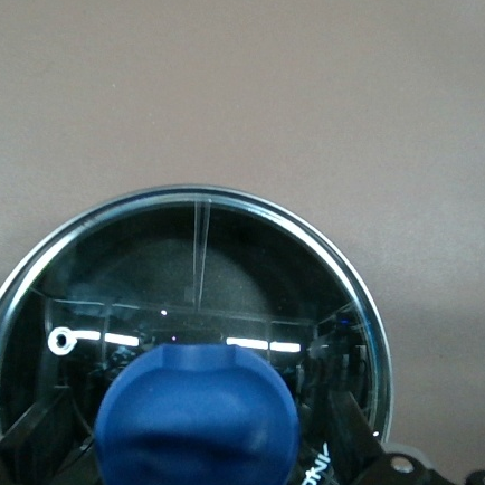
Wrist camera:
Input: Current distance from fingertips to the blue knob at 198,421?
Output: Approximately 3.7 cm.
